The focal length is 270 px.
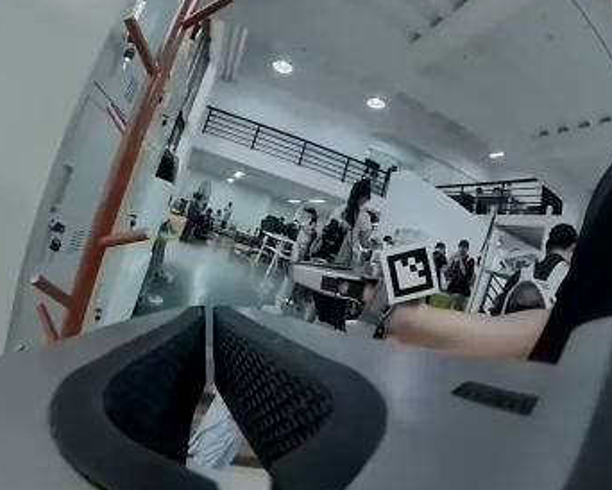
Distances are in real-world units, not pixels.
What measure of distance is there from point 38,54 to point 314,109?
15.082 feet

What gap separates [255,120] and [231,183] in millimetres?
1148

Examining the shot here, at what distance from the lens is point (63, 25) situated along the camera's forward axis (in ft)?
0.892

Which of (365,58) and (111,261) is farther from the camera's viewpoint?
(365,58)

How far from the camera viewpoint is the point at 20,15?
8.56 inches

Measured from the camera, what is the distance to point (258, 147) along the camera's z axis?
164.84 inches

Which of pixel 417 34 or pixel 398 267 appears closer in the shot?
pixel 398 267

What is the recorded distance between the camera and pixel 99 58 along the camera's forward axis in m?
0.329

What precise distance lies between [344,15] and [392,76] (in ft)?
2.287

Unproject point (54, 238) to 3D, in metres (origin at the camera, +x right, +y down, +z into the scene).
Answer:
(-0.500, 0.016, 0.399)

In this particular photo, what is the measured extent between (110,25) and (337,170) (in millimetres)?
4627

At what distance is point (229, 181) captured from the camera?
425.8cm

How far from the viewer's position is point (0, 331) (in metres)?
0.332

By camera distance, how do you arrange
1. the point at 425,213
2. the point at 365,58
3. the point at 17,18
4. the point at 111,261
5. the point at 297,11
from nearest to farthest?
1. the point at 17,18
2. the point at 111,261
3. the point at 297,11
4. the point at 365,58
5. the point at 425,213

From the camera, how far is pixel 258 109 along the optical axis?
410.6cm

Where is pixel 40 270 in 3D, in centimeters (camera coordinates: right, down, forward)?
(-53.7, 9.2, 39.7)

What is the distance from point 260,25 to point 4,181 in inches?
84.79

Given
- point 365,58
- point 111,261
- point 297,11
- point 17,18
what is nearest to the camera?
point 17,18

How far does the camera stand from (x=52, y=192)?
361mm

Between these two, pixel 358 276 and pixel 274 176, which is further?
pixel 274 176

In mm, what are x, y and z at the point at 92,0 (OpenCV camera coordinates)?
(-405, -497, 284)

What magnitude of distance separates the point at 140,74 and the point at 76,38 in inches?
10.73

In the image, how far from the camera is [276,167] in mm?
4334
